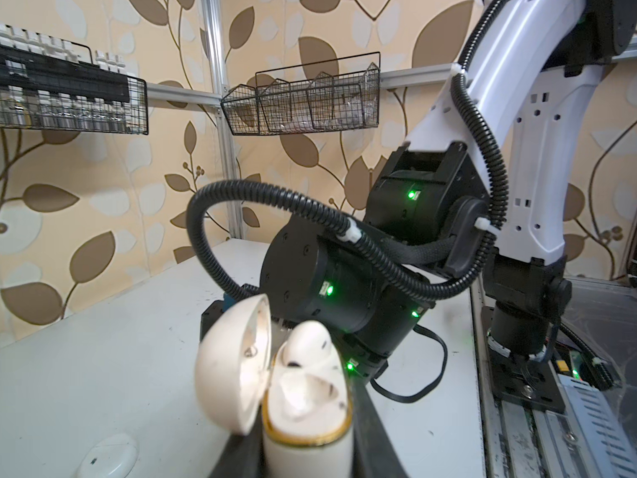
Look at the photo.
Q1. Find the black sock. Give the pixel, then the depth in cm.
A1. I can't spot any black sock.

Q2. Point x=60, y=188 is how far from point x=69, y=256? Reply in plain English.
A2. About 12.8cm apart.

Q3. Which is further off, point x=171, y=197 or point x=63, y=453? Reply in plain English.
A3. Point x=171, y=197, by depth.

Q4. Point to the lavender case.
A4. I don't see the lavender case anywhere in the frame.

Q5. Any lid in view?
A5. Yep.

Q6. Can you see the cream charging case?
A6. Yep.

